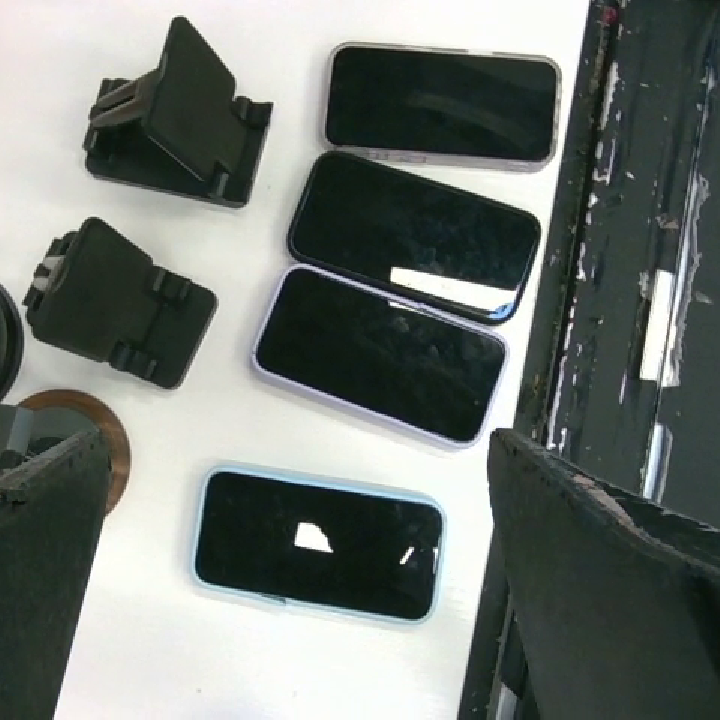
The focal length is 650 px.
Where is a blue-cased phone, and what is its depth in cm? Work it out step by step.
Location: (318, 522)
Opposite edges: (199, 526), (436, 565)
Size in pixels = sqrt((436 - 199)**2 + (565 - 526)**2) = 240 px
Physical size ~ 14.5 cm
Distance = focal length * physical size / size in pixels = 650 * 14.5 / 240 = 39.3 cm
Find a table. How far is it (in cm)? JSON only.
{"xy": [297, 450], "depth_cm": 40.9}
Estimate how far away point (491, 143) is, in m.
0.414
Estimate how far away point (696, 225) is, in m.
0.403
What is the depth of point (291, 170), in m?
0.429
